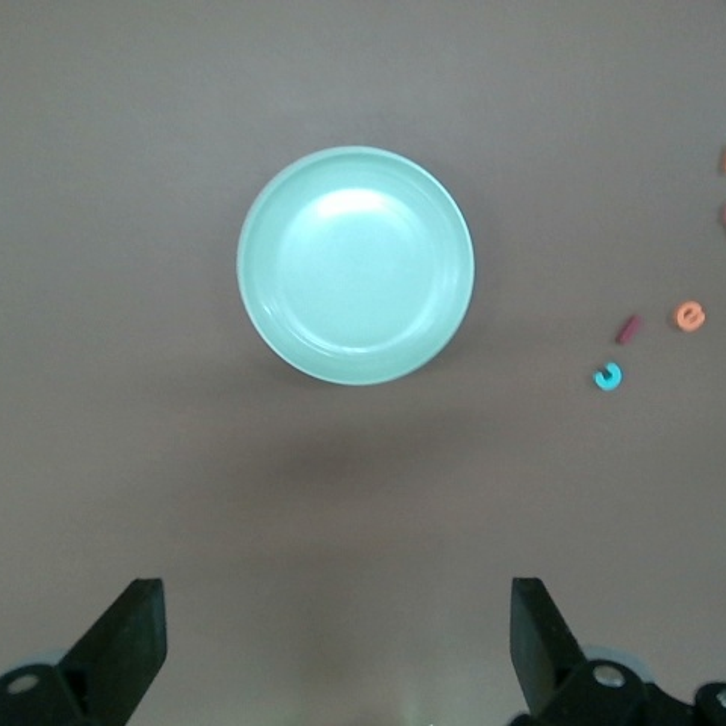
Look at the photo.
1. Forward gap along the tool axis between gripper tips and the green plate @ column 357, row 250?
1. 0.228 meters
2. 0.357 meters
2
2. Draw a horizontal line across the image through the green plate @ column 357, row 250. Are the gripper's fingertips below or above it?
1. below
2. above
1
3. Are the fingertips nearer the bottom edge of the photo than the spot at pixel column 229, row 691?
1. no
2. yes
1
